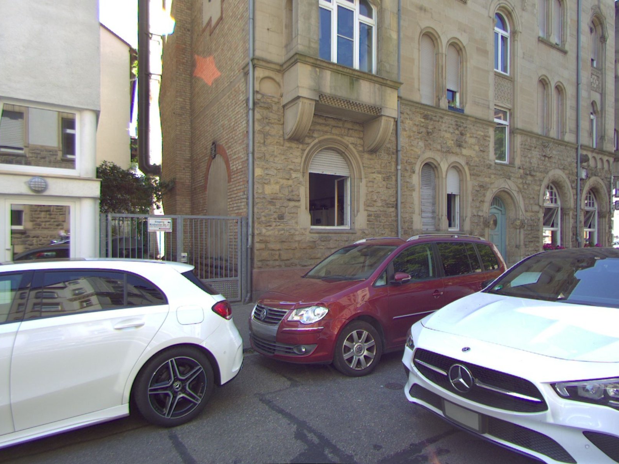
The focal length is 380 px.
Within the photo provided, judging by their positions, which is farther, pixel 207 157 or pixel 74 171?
pixel 207 157

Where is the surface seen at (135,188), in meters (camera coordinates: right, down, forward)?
(-5.88, -1.42, 12.92)

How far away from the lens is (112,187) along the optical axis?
39.1 feet

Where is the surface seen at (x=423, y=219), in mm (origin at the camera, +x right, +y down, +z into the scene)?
(3545, -372, 11913)

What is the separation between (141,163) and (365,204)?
948cm

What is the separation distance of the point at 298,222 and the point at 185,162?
6.02m

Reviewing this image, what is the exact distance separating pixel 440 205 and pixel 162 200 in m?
10.1

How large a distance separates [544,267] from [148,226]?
272 inches

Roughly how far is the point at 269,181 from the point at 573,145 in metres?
14.9

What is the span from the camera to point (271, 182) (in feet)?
29.4

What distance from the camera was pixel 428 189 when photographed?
12.1m

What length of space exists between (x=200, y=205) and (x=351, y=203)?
16.0ft

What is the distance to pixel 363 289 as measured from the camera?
451 centimetres

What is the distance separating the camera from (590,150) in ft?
57.1

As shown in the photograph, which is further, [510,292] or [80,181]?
[80,181]

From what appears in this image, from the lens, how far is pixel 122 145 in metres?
21.2

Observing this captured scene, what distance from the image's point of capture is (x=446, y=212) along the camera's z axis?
1409 centimetres

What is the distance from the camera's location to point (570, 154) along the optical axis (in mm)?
16521

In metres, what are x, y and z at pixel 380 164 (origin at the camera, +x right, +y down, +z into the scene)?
(2.01, -1.82, 10.75)

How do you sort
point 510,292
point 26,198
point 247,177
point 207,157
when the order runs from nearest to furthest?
point 510,292, point 26,198, point 247,177, point 207,157

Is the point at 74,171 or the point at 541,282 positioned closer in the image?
the point at 541,282

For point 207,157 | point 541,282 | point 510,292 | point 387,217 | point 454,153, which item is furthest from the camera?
point 454,153

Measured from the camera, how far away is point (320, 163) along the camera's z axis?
9.95 m
